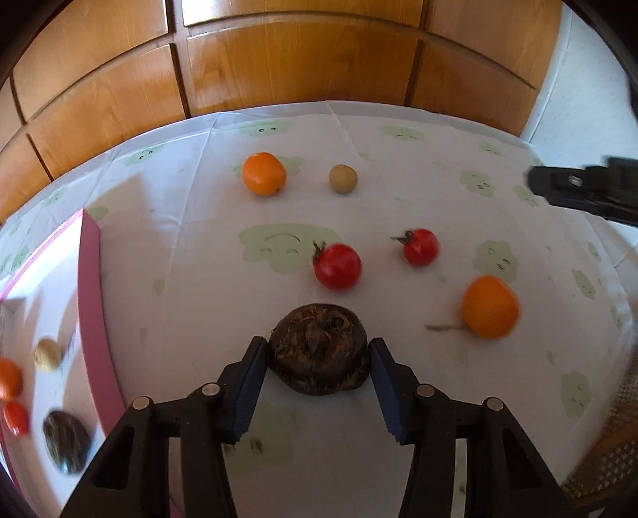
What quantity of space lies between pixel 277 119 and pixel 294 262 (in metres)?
0.23

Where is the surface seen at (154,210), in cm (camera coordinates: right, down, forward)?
(-14.7, -6.1, 18.1)

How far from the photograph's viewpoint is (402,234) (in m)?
0.18

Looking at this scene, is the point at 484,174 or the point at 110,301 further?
the point at 484,174

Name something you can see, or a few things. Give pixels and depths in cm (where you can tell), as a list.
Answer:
- small beige fruit (343, 179): 18.9 cm
- pink tray (94, 299)
- dark brown rough fruit (319, 359): 10.2 cm

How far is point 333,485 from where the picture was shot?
0.299 ft

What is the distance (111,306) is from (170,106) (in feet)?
1.14

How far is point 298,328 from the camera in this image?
11.1 cm

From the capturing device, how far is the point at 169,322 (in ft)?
0.43

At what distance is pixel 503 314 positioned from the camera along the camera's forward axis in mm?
112

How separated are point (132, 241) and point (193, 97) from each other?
0.950ft

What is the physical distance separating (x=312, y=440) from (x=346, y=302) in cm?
8.3

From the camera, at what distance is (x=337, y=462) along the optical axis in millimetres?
99

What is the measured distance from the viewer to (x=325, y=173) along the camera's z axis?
0.703 ft

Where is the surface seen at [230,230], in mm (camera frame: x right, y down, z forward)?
(-65, -35, 173)

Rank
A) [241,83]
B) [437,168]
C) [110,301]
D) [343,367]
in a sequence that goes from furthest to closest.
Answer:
[241,83] > [437,168] > [110,301] > [343,367]

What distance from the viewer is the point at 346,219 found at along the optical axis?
185 mm

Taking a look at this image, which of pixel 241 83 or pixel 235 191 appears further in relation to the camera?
pixel 241 83
